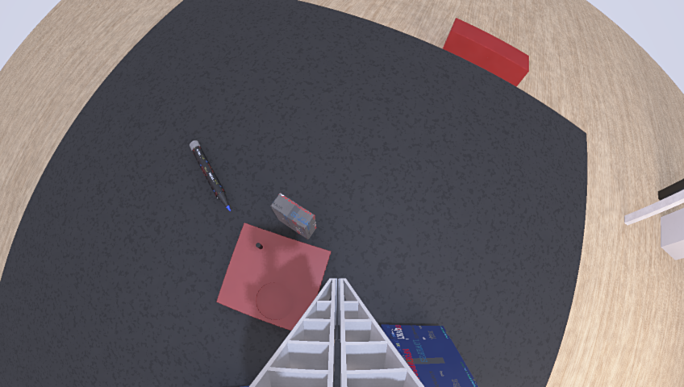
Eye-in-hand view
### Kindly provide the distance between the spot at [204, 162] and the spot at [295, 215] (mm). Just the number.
204

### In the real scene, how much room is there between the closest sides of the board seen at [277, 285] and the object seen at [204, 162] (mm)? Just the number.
32

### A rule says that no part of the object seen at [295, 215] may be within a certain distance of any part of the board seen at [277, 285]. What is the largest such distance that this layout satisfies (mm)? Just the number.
8

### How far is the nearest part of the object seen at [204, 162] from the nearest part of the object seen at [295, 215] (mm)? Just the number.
78

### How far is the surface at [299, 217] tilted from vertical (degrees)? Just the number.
90

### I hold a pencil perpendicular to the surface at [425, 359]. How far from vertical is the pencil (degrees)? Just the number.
63

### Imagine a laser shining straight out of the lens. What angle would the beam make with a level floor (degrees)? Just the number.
70

